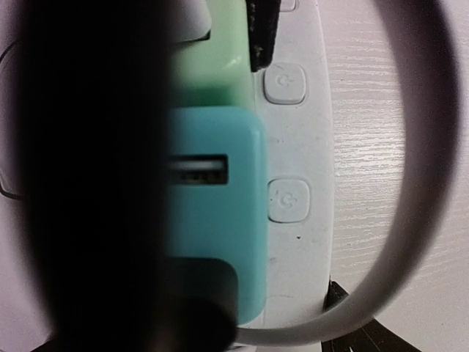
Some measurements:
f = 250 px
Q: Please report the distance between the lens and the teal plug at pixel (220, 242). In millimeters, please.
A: 41mm or so.
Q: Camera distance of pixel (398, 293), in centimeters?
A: Maybe 9.9cm.
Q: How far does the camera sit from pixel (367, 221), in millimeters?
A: Pixel (367, 221) sits about 104mm away.
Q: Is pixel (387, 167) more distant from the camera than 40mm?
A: yes
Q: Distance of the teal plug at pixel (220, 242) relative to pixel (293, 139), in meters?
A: It comes to 0.052m.
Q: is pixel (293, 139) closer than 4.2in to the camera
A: yes
